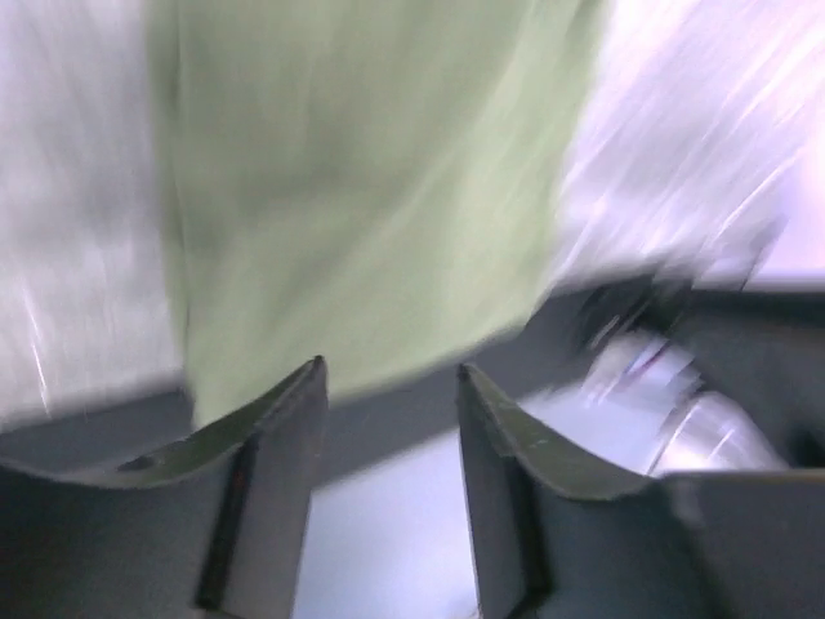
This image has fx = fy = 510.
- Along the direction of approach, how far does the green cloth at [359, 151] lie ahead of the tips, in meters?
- 0.132 m
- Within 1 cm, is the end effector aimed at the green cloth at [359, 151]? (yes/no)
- No
